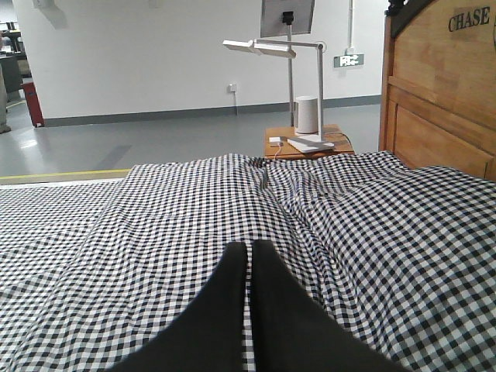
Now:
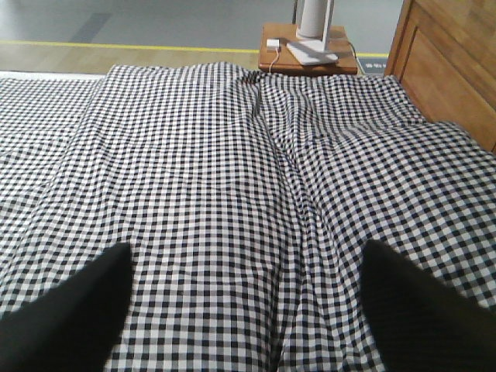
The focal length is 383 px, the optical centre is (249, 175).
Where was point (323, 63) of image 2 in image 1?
[322, 149]
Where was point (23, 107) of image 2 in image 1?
[53, 206]
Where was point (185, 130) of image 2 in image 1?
[200, 201]
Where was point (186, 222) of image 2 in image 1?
[204, 266]
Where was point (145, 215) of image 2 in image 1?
[165, 265]
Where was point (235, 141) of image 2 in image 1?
[246, 204]
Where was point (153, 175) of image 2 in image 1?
[171, 236]
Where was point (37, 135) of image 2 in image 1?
[65, 225]
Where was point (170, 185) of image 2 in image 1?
[187, 241]
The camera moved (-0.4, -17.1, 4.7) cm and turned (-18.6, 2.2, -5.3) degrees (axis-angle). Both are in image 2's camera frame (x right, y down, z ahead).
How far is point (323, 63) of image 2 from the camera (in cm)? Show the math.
In image 1: (322, 149)
Lens distortion: small
Corrected for the turn = (322, 149) rotated by (18.6, -2.2, 5.3) degrees = (320, 24)
Parallax in y = 24 - 63 = -39 px
Pixels from centre = 24 - 175 = -151 px
Depth = (focal length × move down - pixels from centre × move ahead) / parallax = (383 × (-17.1) - (-151) × 4.7) / (-39) = (-6549.3 - (-709.7)) / (-39) = -5839.6 / (-39) = 149.7 cm
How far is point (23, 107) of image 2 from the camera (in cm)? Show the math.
In image 1: (53, 206)
Lens distortion: small
Corrected for the turn = (53, 206) rotated by (18.6, -2.2, 5.3) degrees = (30, 59)
Parallax in y = 59 - 107 = -48 px
Pixels from centre = 59 - 175 = -116 px
Depth = (focal length × move down - pixels from centre × move ahead) / parallax = (383 × (-17.1) - (-116) × 4.7) / (-48) = (-6549.3 - (-545.2)) / (-48) = -6004.1 / (-48) = 125.1 cm
